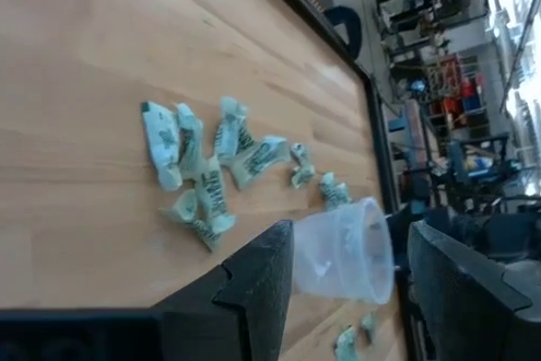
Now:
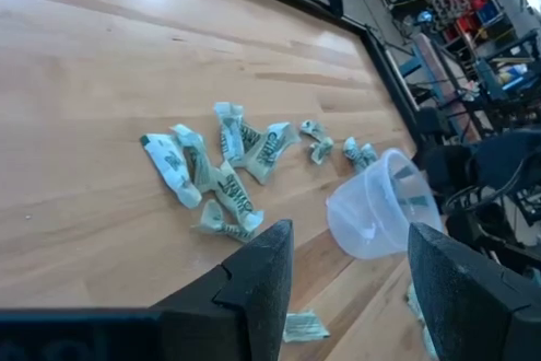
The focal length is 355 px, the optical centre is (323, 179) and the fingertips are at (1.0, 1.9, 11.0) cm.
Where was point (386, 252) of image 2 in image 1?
[331, 293]
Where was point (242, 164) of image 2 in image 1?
[228, 164]
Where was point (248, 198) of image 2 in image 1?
[225, 199]
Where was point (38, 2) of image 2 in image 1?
out of view
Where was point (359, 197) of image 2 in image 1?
[324, 232]
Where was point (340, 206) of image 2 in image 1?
[304, 235]
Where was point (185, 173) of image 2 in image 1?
[175, 154]
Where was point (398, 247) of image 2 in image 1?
[345, 291]
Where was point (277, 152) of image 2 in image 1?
[264, 164]
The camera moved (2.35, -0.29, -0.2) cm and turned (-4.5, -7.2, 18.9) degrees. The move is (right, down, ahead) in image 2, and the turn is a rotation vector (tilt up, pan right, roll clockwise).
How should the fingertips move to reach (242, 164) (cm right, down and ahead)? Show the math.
Match in image 1: (228, 164)
Lens distortion: small
Without the rotation = (228, 164) rotated by (4.5, 7.2, -18.9) degrees = (269, 161)
Disparity in x = 269 − 242 = 27 px
Pixels from centre = 269 − 323 = -54 px
Depth = (focal length × move right − pixels from centre × move ahead) / disparity = (355 × 2.35 − (-54) × (-0.2)) / 27 = (834.25 − 10.8) / 27 = 823.45 / 27 = 30.5 cm
Right of the camera = (x − centre x) × depth / focal length = (242 − 323) × 30.5 / 355 = -7.0 cm
Down from the camera = (y − centre y) × depth / focal length = (164 − 179) × 30.5 / 355 = -1.3 cm
From the fingertips = (right, down, depth) − fingertips = (-7.0, -1.3, 30.5) − (1.0, 1.9, 11.0) = (-8.0, -3.2, 19.5) cm
If I closed now, would that point be between the fingertips? no
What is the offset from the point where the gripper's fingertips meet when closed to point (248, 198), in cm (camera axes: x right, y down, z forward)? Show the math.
Match in image 1: (225, 199)
Lens distortion: small
Without the rotation = (225, 199) rotated by (4.5, 7.2, -18.9) degrees = (278, 194)
Disparity in x = 278 − 248 = 30 px
Pixels from centre = 278 − 323 = -45 px
Depth = (focal length × move right − pixels from centre × move ahead) / disparity = (355 × 2.35 − (-45) × (-0.2)) / 30 = (834.25 − 9) / 30 = 825.25 / 30 = 27.5 cm
Right of the camera = (x − centre x) × depth / focal length = (248 − 323) × 27.5 / 355 = -5.8 cm
Down from the camera = (y − centre y) × depth / focal length = (198 − 179) × 27.5 / 355 = 1.5 cm
From the fingertips = (right, down, depth) − fingertips = (-5.8, 1.5, 27.5) − (1.0, 1.9, 11.0) = (-6.8, -0.4, 16.5) cm
If I closed now, would that point be between the fingertips? no
